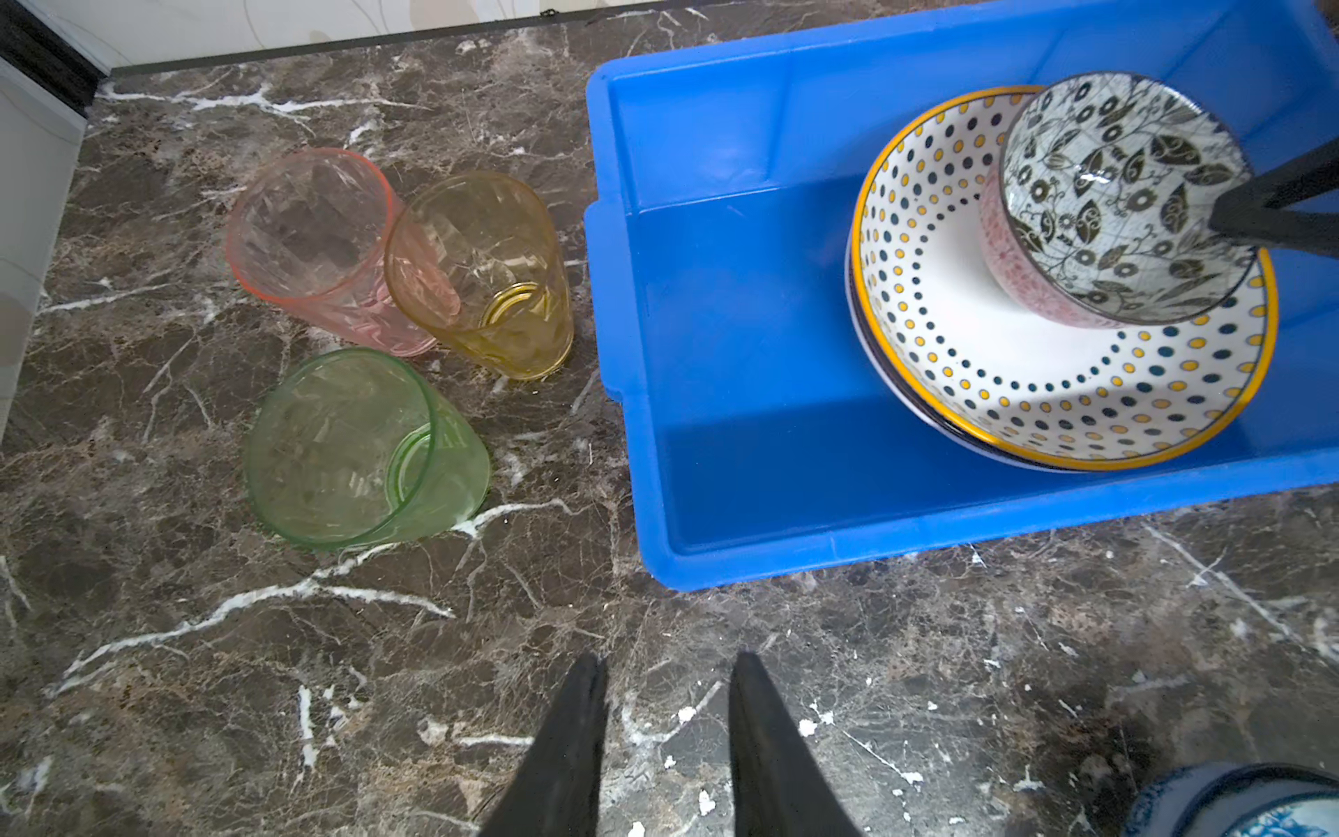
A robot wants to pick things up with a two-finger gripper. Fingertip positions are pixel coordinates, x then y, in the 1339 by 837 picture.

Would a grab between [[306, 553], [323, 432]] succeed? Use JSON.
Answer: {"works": false, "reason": "finger_hits_object"}

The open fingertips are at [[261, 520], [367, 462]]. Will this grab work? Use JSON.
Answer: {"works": true}

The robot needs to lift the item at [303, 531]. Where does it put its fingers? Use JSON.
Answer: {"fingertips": [[370, 569], [456, 383]]}

